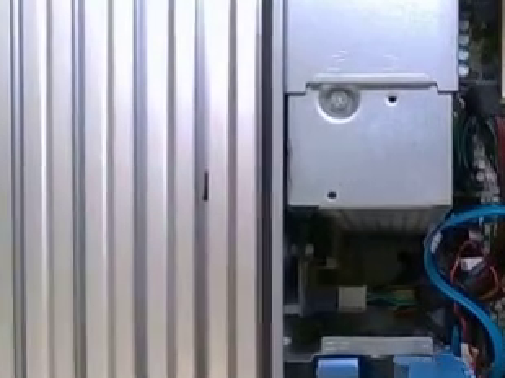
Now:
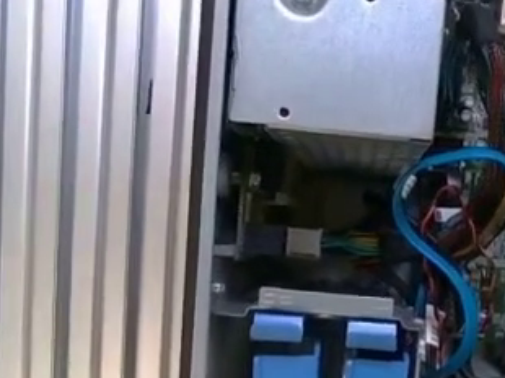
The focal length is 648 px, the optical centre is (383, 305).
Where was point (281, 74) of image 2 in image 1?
[326, 165]
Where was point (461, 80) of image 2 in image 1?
[473, 147]
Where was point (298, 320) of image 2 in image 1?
[354, 361]
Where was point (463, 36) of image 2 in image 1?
[470, 113]
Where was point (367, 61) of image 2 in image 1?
[394, 148]
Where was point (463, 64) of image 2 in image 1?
[473, 133]
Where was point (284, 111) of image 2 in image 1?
[332, 194]
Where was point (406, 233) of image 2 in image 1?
[437, 283]
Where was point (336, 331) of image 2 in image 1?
[385, 368]
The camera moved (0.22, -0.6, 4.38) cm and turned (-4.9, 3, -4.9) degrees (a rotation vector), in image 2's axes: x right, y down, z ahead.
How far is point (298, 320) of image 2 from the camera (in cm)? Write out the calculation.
In image 1: (354, 361)
Lens distortion: small
Without the rotation = (354, 361) rotated by (4.9, -3, 4.9) degrees = (318, 301)
Disparity in x = 318 - 298 = 20 px
Pixels from centre = 318 - 383 = -65 px
Depth = (focal length × move right - pixels from centre × move ahead) / disparity = (648 × 0.22 - (-65) × 4.38) / 20 = (142.56 - (-284.7)) / 20 = 427.26 / 20 = 21.4 cm
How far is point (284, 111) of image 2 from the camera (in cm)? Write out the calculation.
In image 1: (332, 194)
Lens distortion: small
Without the rotation = (332, 194) rotated by (4.9, -3, 4.9) degrees = (309, 130)
Disparity in x = 309 - 284 = 25 px
Pixels from centre = 309 - 383 = -74 px
Depth = (focal length × move right - pixels from centre × move ahead) / disparity = (648 × 0.22 - (-74) × 4.38) / 25 = (142.56 - (-324.12)) / 25 = 466.68 / 25 = 18.7 cm
